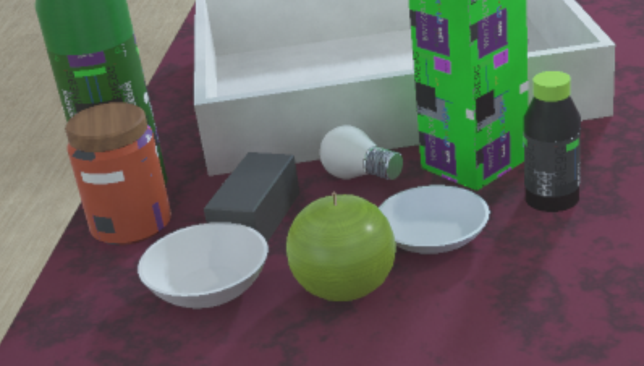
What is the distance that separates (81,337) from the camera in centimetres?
79.5

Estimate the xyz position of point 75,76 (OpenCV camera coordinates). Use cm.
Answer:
(-21.0, -9.0, 90.2)

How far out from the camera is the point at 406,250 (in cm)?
82.7

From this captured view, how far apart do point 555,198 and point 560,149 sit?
4.6cm

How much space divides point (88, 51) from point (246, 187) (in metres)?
0.176

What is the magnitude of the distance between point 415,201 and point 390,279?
9.7cm

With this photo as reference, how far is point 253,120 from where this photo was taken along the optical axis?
3.186 ft

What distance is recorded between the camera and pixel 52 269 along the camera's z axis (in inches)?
34.79

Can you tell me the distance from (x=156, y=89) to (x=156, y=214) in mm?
320

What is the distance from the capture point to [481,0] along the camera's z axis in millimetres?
835

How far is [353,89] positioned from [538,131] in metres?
0.201

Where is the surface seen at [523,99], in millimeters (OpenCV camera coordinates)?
(180, -75, 916)

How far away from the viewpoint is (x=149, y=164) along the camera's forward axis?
0.881m

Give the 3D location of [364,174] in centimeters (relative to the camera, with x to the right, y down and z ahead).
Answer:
(3.9, -0.8, 93.6)

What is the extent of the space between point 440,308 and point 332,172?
21.7 centimetres

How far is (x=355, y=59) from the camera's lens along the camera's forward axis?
1.191 metres

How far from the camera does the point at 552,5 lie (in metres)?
1.127

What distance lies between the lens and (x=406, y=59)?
1.175 m
